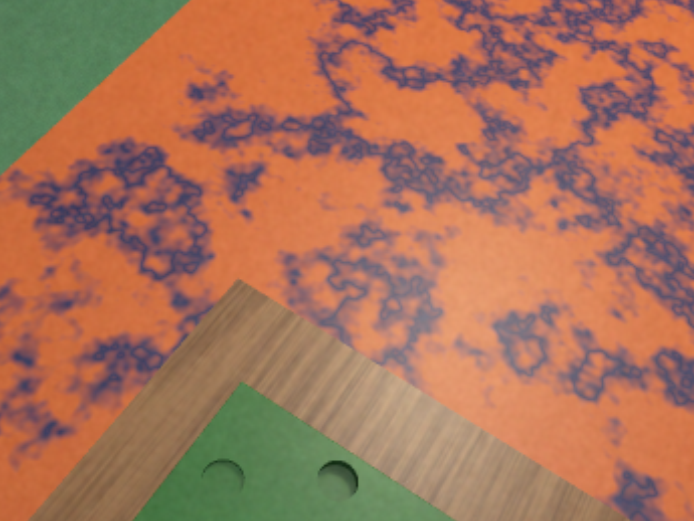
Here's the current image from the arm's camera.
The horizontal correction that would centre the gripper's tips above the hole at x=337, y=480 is 0.085 m.
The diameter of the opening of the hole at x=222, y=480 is 0.021 m.
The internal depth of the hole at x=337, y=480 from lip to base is 0.007 m.
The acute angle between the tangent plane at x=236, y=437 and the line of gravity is 90°.
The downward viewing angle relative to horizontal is 55°.
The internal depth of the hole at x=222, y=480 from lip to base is 0.003 m.
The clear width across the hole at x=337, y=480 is 0.020 m.
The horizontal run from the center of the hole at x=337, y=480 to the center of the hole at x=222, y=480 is 0.055 m.
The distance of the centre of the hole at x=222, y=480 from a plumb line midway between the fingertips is 0.072 m.
